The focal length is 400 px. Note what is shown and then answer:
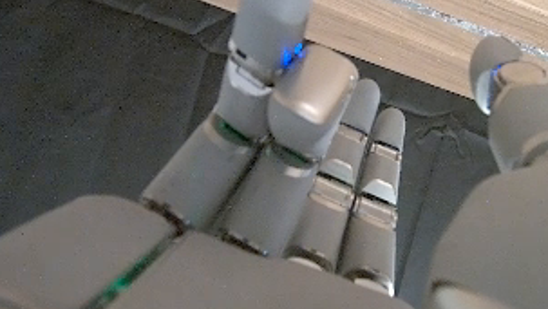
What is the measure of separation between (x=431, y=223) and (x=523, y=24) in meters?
0.371

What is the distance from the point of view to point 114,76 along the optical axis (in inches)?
25.06

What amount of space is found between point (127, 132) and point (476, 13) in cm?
49.6

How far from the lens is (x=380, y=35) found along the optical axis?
1.597 ft

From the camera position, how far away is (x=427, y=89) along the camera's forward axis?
62.4 cm

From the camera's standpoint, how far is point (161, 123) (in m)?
0.633

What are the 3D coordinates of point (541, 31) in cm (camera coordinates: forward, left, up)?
(32.6, -23.9, 10.2)

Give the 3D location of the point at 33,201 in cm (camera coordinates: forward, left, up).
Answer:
(64.2, 33.4, -6.3)

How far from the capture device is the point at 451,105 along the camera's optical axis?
623 millimetres

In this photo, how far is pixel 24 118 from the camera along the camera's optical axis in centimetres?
64.5

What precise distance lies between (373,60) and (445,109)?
0.469ft

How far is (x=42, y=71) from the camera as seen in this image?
0.643 m

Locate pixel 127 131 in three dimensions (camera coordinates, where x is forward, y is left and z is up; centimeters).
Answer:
(63.5, 20.6, 3.1)

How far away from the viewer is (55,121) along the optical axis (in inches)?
25.27

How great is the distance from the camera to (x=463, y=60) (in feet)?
1.533

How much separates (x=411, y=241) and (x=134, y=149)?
0.445 meters
